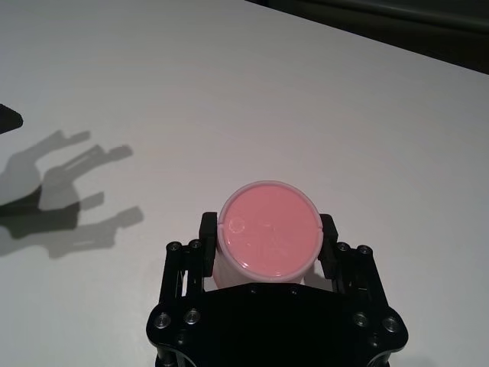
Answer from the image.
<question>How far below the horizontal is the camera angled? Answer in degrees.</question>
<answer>61 deg.</answer>
